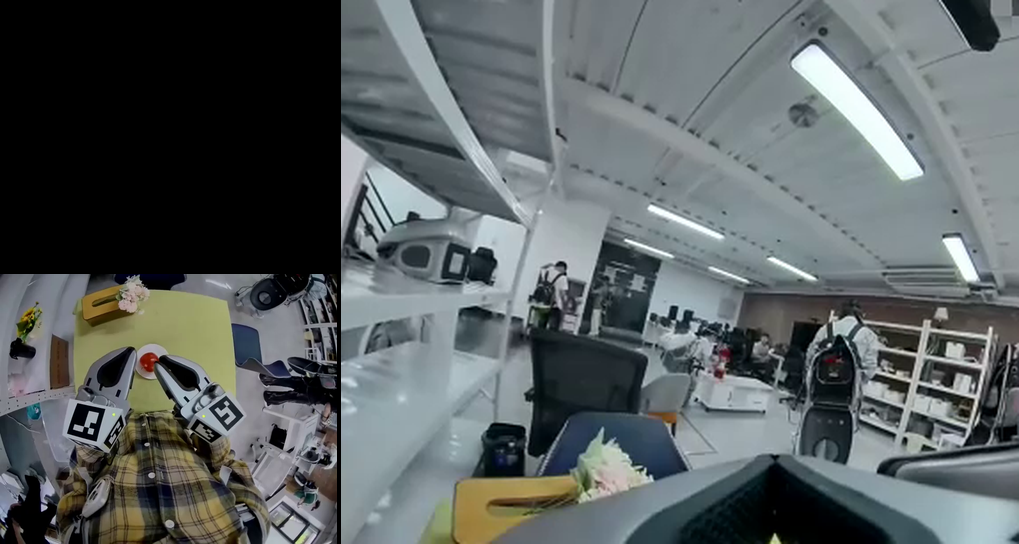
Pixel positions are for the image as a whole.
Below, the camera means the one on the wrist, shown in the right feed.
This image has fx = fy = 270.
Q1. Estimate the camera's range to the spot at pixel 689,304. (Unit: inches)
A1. 202.2 in.

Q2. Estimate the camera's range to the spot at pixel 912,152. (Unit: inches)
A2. 50.4 in.

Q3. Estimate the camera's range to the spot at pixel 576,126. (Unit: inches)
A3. 126.3 in.

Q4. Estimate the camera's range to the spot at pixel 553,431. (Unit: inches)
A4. 42.4 in.

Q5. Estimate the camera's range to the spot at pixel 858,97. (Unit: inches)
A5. 45.7 in.

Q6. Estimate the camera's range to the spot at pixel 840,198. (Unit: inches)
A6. 106.6 in.

